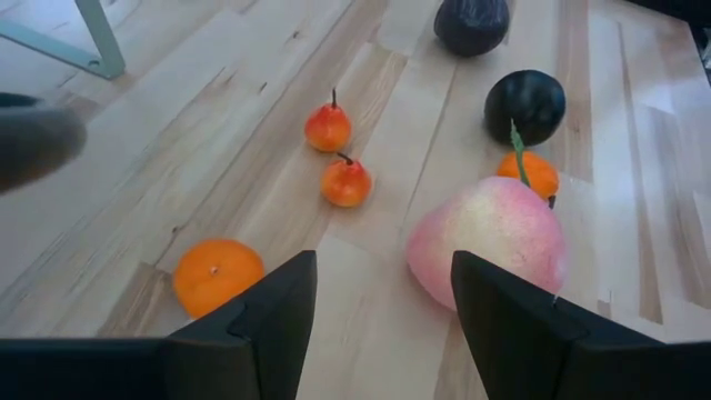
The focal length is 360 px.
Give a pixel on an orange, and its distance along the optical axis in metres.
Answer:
[217,276], 0.171 metres

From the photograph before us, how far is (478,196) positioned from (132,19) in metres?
0.322

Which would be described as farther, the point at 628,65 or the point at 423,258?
the point at 628,65

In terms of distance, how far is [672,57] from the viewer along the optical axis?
1.379 feet

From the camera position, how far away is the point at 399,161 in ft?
0.875

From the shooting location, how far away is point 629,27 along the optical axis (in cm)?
44.5

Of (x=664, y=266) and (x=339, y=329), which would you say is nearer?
(x=339, y=329)

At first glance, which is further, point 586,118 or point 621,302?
point 586,118

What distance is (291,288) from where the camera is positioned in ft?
0.251

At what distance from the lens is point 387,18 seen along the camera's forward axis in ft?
1.205

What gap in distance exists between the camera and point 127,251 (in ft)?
0.654

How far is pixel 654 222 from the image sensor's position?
0.903 ft

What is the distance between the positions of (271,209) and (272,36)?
0.182 metres

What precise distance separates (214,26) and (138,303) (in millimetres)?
247

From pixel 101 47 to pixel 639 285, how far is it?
40.4 centimetres

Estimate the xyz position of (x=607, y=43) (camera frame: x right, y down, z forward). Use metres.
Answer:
(0.290, -0.186, 0.414)

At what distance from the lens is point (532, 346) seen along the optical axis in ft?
0.218

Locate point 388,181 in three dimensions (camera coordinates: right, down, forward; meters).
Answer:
(0.021, -0.016, 0.256)
